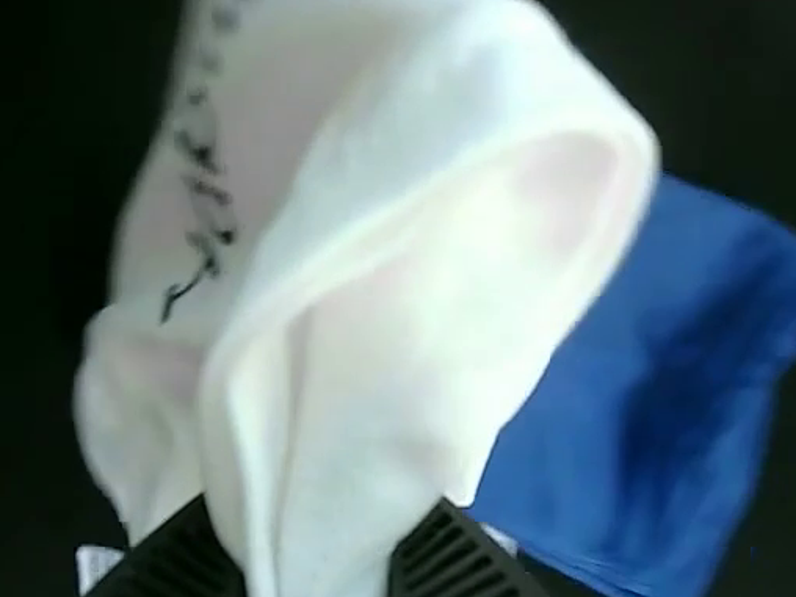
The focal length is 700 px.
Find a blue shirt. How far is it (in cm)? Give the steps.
Position in the image: (663, 450)
Edge pixels: (573, 577), (748, 207)
Apparent size = √((748 - 573)² + (577 - 207)²) = 409 px
Real size ≈ 16.4 cm
Depth = focal length × real size / apparent size = 700 × 16.4 / 409 = 28.1 cm
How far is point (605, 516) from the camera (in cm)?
27.7
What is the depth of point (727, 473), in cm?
28.6
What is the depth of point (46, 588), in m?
0.251
